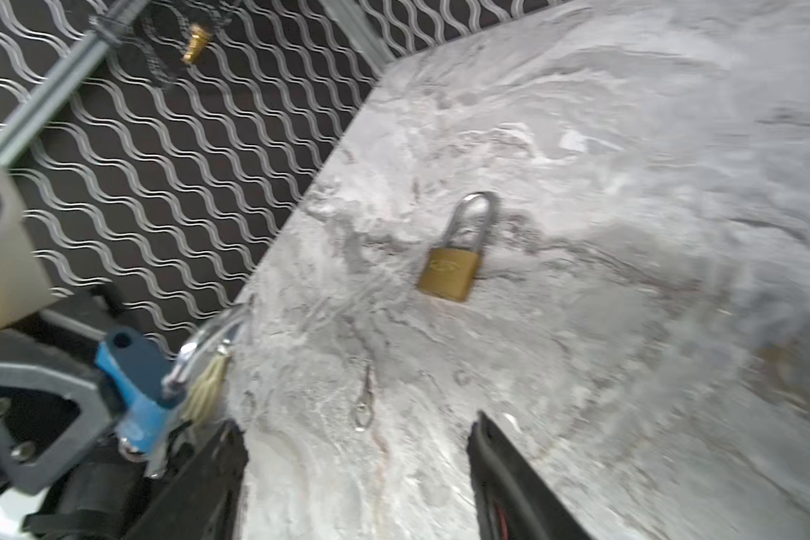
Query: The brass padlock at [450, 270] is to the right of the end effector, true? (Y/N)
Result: Y
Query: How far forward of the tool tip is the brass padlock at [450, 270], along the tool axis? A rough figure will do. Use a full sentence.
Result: The brass padlock at [450, 270] lies ahead of the gripper tips, along the gripper axis, by 238 mm.
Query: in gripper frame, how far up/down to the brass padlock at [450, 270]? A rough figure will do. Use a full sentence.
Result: The gripper's vertical error to the brass padlock at [450, 270], expressed in its own frame, is 106 mm down.
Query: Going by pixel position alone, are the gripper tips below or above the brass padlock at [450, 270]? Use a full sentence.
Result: The gripper tips appear below the brass padlock at [450, 270] in the photo.
